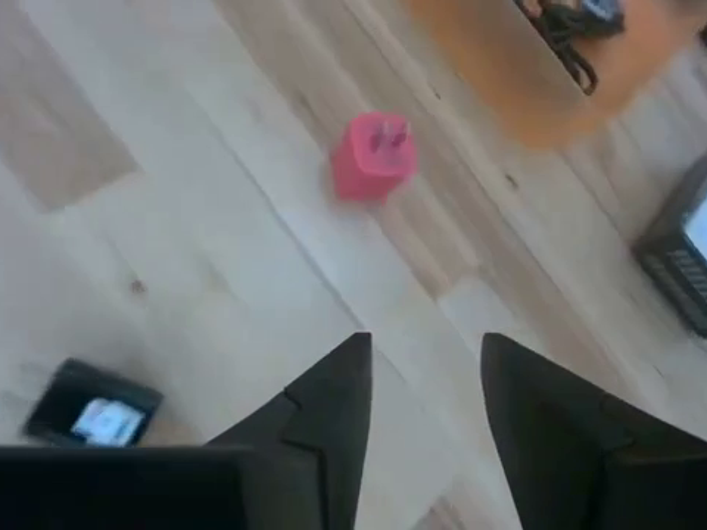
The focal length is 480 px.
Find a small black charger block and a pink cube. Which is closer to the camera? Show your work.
Small black charger block: pixel (95, 411), depth ≈ 18.1 cm
Pink cube: pixel (376, 155), depth ≈ 24.4 cm
Depths: 18.1 < 24.4
Closer to the camera: small black charger block
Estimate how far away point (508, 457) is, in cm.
9.1
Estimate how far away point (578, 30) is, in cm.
32.5
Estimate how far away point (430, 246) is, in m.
0.29
